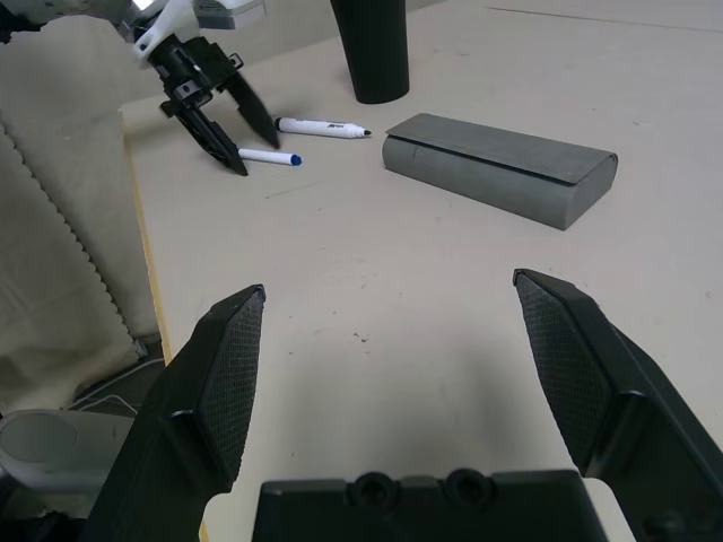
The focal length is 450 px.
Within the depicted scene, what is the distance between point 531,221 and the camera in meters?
0.253

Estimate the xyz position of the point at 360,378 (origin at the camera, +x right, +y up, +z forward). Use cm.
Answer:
(0.2, -4.9, 20.0)

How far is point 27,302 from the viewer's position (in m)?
0.894

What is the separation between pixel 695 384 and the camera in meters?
0.166

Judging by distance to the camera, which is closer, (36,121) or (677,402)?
(677,402)

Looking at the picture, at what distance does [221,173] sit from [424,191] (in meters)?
0.180

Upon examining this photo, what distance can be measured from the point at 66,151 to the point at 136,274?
11.93 inches

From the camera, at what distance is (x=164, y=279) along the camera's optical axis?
0.905ft

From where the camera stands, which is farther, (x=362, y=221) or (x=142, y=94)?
(x=142, y=94)

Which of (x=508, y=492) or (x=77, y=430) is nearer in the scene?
(x=508, y=492)

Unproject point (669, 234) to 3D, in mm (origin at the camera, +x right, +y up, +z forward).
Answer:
(161, 19, 227)

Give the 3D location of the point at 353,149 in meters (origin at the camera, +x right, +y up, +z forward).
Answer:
(-0.003, 0.100, 0.368)

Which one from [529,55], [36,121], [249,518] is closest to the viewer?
[249,518]

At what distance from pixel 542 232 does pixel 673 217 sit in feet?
0.223

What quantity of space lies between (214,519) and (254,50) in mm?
955

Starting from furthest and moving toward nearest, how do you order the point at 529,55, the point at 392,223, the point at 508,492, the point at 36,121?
1. the point at 36,121
2. the point at 529,55
3. the point at 392,223
4. the point at 508,492

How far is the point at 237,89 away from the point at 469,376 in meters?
0.329

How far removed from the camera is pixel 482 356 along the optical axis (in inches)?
7.66

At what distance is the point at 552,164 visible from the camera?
24.1 cm

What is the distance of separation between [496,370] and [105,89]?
0.909 metres

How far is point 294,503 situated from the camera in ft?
0.202

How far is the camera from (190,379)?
0.085m

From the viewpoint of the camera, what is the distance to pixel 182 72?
354 millimetres
